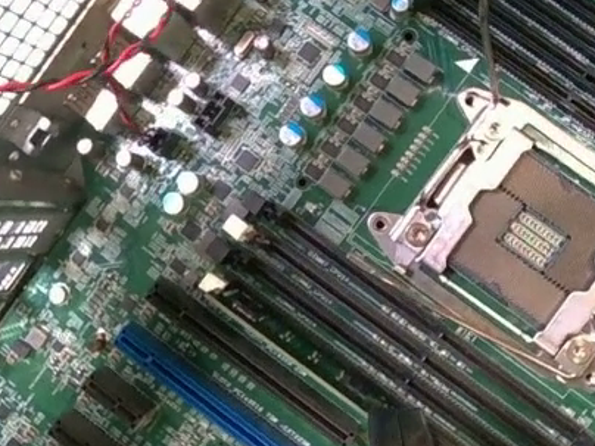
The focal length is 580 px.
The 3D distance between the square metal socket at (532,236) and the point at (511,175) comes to 2.3 cm.
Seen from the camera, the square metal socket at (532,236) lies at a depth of 20.2 cm.
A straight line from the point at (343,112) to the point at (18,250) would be 12.5 cm long.
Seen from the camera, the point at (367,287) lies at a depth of 20.8 cm.
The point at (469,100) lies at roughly 20.8 cm from the camera.
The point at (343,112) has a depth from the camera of 21.3 cm.
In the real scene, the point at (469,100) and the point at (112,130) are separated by 13.2 cm, point to point.
